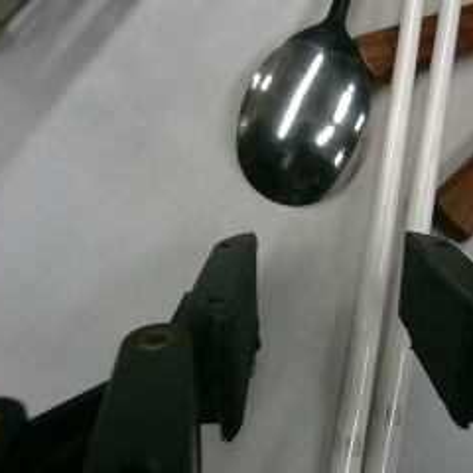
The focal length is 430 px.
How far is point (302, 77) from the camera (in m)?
0.12
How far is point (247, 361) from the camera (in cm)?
7.8
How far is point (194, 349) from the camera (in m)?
0.07
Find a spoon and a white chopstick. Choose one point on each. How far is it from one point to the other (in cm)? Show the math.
Spoon: pixel (302, 117), depth ~ 12.3 cm
White chopstick: pixel (393, 385), depth ~ 12.5 cm
Offset in the image plane ~ 8.2 cm
Depth offset = 12.5 - 12.3 = 0.2 cm
Distance = sqrt(offset in the image plane**2 + depth offset**2) = sqrt(8.2**2 + 0.2**2) = 8.2 cm
